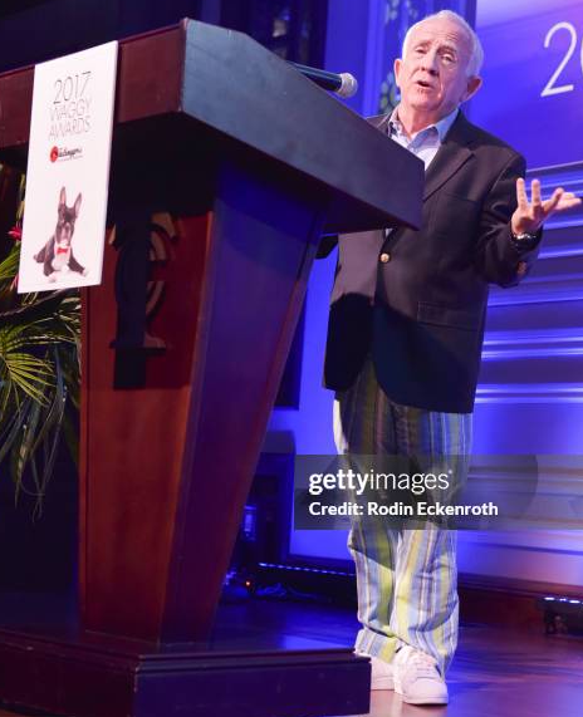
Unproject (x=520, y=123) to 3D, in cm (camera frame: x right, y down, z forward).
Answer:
(65, -67, 314)

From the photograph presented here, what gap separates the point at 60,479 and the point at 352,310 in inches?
42.4

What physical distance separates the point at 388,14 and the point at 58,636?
2.77 m

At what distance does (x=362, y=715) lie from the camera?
1553mm

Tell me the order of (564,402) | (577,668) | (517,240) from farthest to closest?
(564,402), (577,668), (517,240)

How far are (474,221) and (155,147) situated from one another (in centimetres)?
81

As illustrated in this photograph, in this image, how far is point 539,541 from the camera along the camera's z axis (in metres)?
3.04

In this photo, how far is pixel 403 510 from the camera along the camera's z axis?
198 centimetres

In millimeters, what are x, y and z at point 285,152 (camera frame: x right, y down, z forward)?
(-7, -241, 1295)

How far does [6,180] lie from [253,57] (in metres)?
0.86

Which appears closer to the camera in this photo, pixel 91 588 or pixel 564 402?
pixel 91 588

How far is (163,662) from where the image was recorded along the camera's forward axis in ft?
4.08

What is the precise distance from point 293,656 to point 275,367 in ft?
1.19

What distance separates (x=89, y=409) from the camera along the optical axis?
1.41m

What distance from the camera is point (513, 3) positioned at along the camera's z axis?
125 inches

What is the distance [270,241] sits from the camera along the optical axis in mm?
1389

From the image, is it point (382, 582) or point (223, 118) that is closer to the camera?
point (223, 118)

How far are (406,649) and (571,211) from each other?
5.27 feet

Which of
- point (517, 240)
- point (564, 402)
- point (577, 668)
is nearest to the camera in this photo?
point (517, 240)

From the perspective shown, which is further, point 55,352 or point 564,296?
point 564,296

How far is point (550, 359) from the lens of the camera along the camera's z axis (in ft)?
10.1

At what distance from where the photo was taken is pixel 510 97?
316 centimetres

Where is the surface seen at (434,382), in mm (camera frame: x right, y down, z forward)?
(248, 42, 1918)
